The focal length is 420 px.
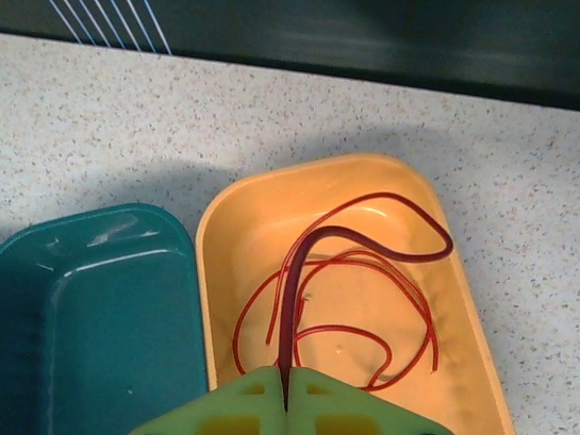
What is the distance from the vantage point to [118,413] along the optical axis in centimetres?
30.2

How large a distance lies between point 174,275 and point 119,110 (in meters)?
0.189

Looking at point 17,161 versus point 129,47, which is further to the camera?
point 129,47

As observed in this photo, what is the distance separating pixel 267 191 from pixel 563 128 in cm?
25.5

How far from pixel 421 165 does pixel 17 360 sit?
35.4 cm

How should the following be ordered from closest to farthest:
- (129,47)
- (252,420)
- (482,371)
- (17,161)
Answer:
(252,420), (482,371), (17,161), (129,47)

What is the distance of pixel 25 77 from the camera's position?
44.6 centimetres

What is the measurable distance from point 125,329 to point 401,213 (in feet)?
0.770

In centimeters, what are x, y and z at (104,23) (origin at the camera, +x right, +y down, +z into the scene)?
(-18.7, -19.6, 42.2)

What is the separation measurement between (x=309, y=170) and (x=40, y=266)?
22.8 centimetres

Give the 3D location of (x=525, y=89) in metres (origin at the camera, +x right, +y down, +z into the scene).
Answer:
(0.200, -0.109, 0.361)

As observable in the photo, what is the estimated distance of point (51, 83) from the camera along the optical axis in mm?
438

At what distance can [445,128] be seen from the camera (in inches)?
14.36

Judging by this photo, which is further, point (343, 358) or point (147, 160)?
point (147, 160)

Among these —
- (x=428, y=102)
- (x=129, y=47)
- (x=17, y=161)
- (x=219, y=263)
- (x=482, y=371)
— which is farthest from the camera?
(x=129, y=47)

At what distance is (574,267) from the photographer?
30.9 cm

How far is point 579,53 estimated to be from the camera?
31.7cm

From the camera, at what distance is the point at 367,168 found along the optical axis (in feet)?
0.956

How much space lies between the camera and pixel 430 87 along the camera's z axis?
15.18 inches

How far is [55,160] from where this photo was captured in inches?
15.76

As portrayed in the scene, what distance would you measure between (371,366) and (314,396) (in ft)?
0.783

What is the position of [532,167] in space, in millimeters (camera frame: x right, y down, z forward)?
(197, -40, 342)

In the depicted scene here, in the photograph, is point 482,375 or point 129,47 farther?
point 129,47
